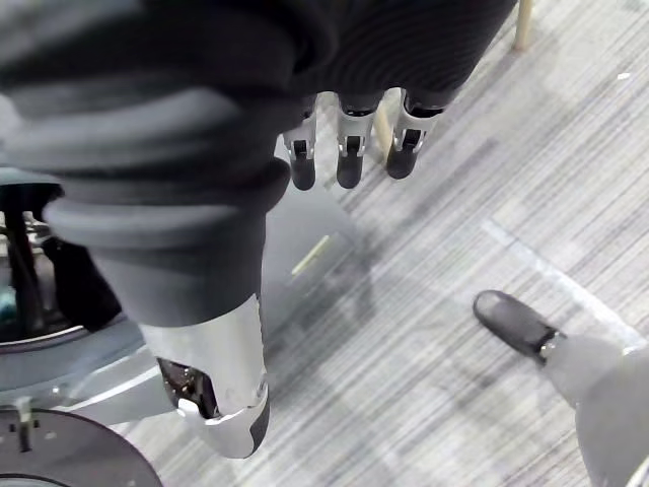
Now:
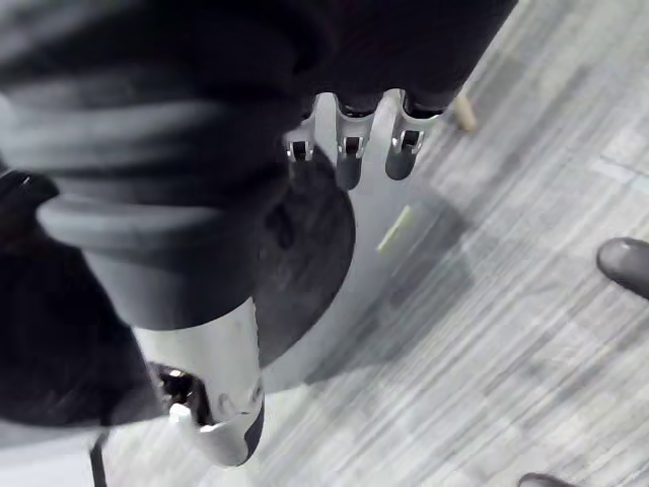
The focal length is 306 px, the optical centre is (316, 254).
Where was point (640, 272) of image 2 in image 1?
[506, 322]
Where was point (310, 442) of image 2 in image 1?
[195, 463]
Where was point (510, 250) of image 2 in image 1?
[410, 288]
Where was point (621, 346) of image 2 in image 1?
[484, 383]
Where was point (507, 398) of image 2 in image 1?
[389, 424]
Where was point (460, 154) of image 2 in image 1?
[381, 193]
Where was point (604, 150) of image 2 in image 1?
[494, 215]
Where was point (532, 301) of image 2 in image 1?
[421, 337]
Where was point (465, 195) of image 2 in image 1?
[380, 232]
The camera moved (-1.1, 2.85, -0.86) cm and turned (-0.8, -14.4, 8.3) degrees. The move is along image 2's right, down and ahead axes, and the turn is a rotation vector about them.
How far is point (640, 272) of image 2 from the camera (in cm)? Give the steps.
Match in image 1: (506, 322)
Lens distortion: small
With the camera's turn undone = (506, 322) rotated by (0.8, 14.4, -8.3) degrees = (645, 292)
Shift in y = 292 − 272 = 20 px
Pixels from centre = 292 − 254 = 38 px
Depth = (focal length × move down − pixels from centre × move ahead) / shift = (306 × 2.85 − 38 × (-0.86)) / 20 = (872.1 − (-32.68)) / 20 = 904.78 / 20 = 45.2 cm
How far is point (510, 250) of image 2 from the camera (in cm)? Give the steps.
Match in image 1: (410, 288)
Lens distortion: small
With the camera's turn undone = (410, 288) rotated by (0.8, 14.4, -8.3) degrees = (507, 266)
Shift in y = 266 − 250 = 16 px
Pixels from centre = 266 − 254 = 12 px
Depth = (focal length × move down − pixels from centre × move ahead) / shift = (306 × 2.85 − 12 × (-0.86)) / 16 = (872.1 − (-10.32)) / 16 = 882.42 / 16 = 55.2 cm
